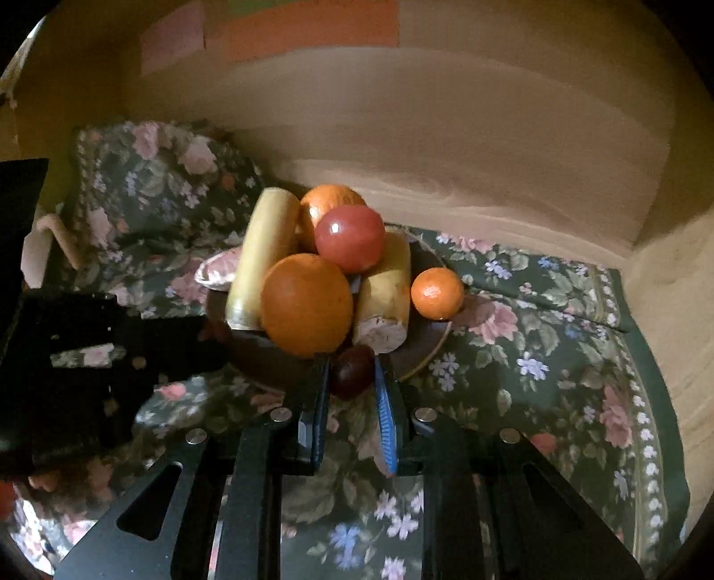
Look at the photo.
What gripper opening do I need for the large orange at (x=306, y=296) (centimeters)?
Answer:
5.3 centimeters
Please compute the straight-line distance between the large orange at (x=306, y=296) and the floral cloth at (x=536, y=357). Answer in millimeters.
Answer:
176 millimeters
